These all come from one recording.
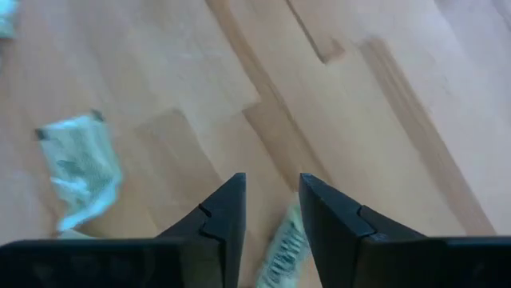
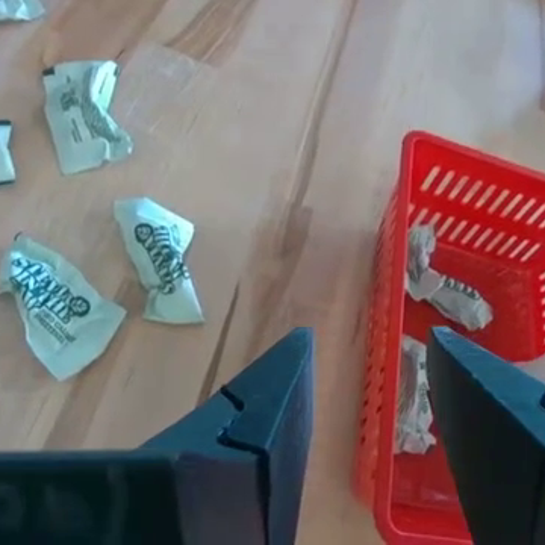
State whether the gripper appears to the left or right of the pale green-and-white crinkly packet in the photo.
right

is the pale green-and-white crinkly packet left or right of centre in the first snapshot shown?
left

